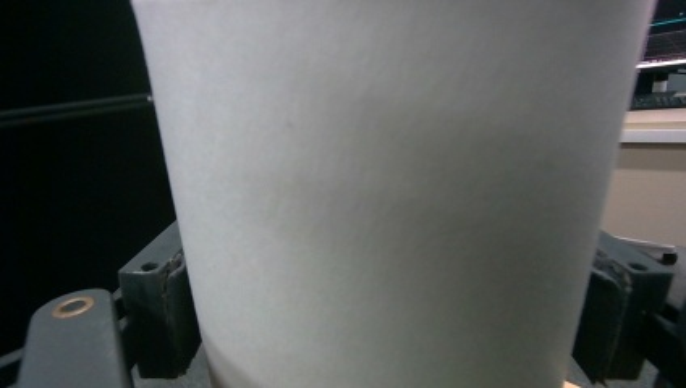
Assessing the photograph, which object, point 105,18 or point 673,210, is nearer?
point 105,18

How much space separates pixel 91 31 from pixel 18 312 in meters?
0.806

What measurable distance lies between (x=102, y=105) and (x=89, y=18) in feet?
0.765

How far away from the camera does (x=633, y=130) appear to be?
111.1 cm

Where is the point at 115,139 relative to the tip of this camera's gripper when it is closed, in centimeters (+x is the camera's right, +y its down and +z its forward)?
(-70.4, -17.8, 96.1)

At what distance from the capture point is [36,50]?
0.894 metres

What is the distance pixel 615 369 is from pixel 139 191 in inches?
51.01

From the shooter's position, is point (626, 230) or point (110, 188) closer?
point (110, 188)

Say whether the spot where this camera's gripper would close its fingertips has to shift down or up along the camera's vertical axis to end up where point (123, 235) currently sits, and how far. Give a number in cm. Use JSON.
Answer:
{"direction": "down", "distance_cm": 12.3}

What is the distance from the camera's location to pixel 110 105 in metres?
1.037

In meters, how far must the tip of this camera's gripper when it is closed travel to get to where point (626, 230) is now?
1.500

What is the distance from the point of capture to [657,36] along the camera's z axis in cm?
135.6

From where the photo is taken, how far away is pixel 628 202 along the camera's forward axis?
1195mm

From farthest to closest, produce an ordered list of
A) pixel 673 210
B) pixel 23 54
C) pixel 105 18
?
pixel 673 210, pixel 105 18, pixel 23 54

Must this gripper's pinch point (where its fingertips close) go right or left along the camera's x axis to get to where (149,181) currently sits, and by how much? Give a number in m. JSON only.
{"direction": "left", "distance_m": 0.649}

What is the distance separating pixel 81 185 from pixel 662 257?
227.5 centimetres

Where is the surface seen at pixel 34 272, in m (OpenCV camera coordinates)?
(-0.863, 0.218, 0.980)

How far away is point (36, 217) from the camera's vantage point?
0.966 m

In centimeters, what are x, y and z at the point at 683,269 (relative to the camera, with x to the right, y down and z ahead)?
(144.4, 31.4, 147.5)

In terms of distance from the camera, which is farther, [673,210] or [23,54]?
[673,210]

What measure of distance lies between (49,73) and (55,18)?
0.465ft

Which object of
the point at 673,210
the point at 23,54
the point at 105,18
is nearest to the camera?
the point at 23,54

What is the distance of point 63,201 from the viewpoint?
3.301 feet

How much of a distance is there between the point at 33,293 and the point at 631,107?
206.5 cm

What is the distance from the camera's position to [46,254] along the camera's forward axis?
3.259ft

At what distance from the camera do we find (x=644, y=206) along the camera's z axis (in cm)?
116.7

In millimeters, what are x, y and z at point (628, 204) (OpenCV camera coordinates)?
(987, 33, 1196)
